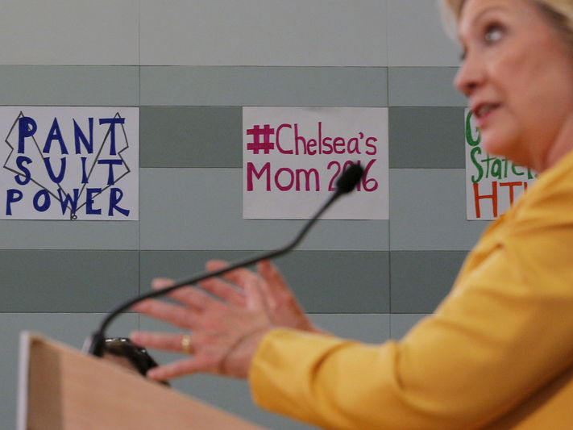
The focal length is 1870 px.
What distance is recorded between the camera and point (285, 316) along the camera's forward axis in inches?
83.0

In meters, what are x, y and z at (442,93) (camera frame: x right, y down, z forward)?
(0.59, -0.45, 7.00)

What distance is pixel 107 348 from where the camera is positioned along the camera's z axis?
4.59 meters

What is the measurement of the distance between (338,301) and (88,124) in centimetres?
113

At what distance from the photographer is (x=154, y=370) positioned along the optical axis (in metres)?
1.91

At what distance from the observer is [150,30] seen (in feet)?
22.8

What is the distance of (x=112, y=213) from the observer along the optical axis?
6.85 metres

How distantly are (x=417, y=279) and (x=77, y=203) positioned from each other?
1.29 metres

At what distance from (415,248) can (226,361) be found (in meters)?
5.12

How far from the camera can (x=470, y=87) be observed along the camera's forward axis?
2.02 m

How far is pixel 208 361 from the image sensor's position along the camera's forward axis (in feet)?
6.12

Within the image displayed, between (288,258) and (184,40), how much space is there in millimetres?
898

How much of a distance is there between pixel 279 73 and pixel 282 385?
525 cm

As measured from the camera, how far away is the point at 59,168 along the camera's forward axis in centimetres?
688

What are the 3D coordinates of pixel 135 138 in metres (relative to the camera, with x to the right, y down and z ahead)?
(-0.56, -0.28, 6.88)

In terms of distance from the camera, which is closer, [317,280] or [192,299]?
[192,299]

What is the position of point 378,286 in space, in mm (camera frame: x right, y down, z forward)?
(340, 266, 6916)

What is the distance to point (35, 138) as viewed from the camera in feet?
22.6

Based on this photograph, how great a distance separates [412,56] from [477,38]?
503 centimetres

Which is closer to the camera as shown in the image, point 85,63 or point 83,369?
point 83,369
